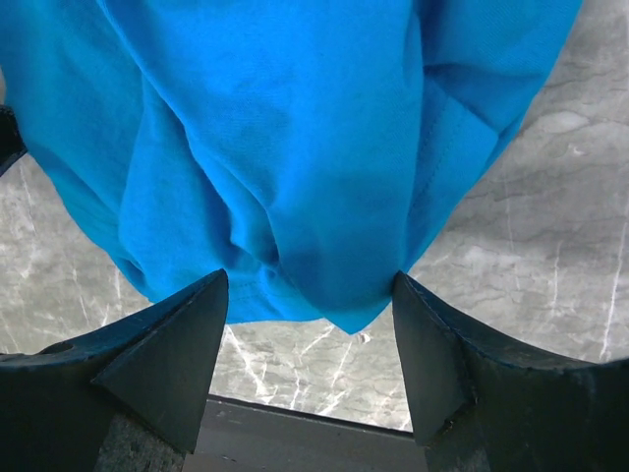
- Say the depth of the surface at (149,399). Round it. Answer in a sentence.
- From the viewpoint of this photo, the surface at (149,399) is 8cm away.
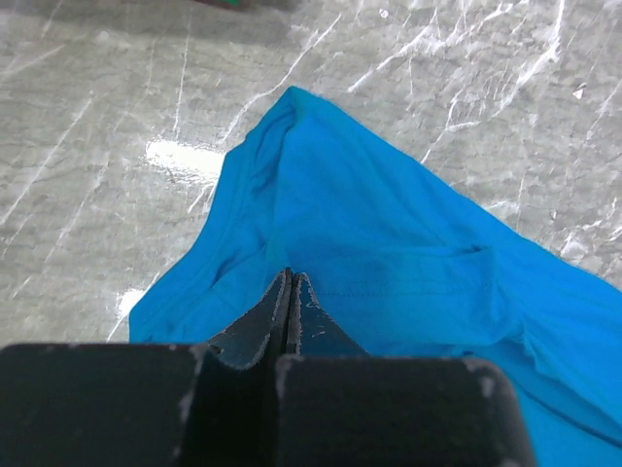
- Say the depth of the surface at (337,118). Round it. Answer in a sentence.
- From the viewpoint of this photo, the surface at (337,118) is 27cm away.
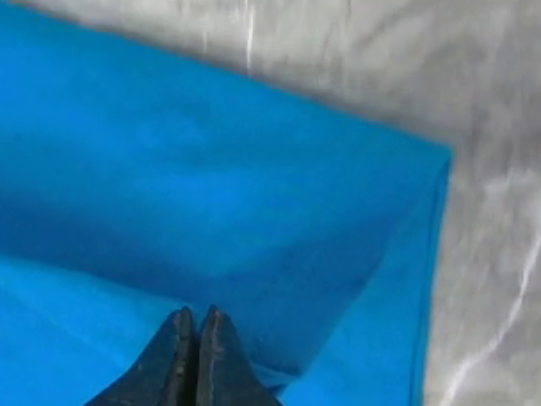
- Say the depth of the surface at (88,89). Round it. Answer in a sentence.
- From the viewpoint of this photo, the surface at (88,89) is 19cm away.
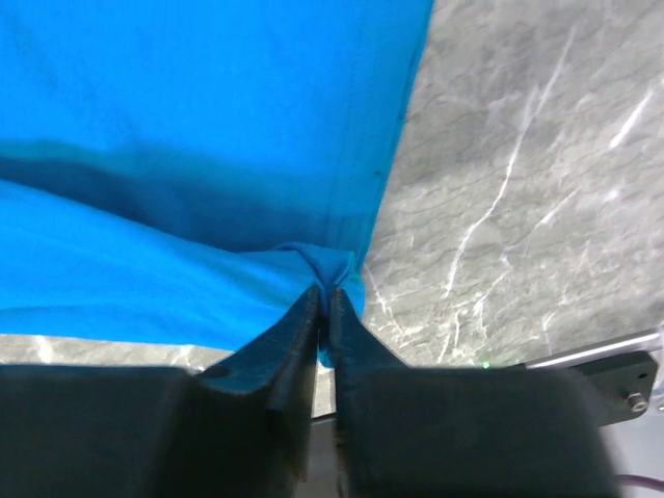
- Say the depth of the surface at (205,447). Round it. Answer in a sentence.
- From the viewpoint of this photo, the surface at (205,447) is 4cm away.
